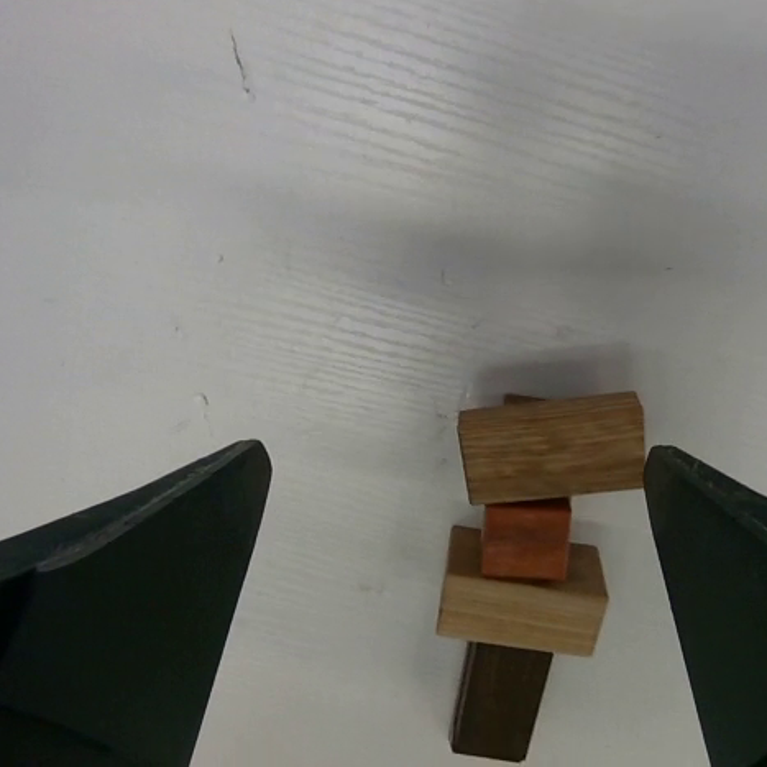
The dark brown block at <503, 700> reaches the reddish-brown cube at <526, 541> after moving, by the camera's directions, 0.3 inches to the right, 2.7 inches up and 1.1 inches back.
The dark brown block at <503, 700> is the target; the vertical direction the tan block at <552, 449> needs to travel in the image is down.
